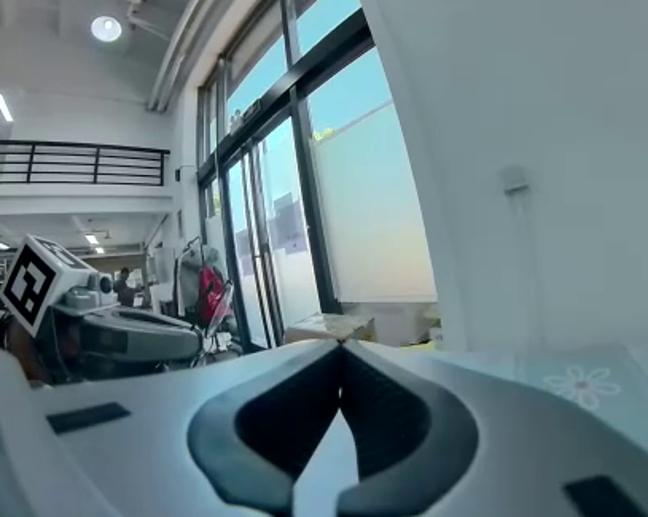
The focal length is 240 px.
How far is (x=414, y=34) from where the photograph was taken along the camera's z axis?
0.765 meters

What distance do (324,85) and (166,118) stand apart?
4608 millimetres

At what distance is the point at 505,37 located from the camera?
0.525 meters

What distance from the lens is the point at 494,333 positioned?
2.534 feet

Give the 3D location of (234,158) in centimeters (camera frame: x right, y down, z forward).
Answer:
(-109.9, -118.4, 268.8)

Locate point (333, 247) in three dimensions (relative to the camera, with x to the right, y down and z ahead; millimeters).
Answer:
(69, -81, 1781)

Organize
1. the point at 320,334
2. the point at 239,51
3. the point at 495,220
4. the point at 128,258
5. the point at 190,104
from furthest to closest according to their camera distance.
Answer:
1. the point at 128,258
2. the point at 190,104
3. the point at 239,51
4. the point at 320,334
5. the point at 495,220

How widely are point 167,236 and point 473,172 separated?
540.5cm

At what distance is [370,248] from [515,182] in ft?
3.228

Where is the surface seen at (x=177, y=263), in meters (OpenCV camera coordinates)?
(-1.845, 0.097, 2.852)

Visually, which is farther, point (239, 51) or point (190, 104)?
point (190, 104)

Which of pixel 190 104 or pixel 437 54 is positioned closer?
pixel 437 54

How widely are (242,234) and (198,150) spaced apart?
7.442ft

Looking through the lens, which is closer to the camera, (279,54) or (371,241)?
(371,241)

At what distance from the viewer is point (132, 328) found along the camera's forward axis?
0.567ft

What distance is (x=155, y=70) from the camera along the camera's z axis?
3.632 meters

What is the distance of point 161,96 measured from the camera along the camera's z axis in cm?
382.9

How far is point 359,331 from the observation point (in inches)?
48.58

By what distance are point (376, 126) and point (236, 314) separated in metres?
2.626

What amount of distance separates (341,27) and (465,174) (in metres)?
1.522

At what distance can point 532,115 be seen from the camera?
1.818 feet

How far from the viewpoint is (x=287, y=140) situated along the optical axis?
2013mm

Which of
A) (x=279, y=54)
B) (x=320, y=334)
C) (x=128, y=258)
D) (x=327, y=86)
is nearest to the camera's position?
(x=320, y=334)
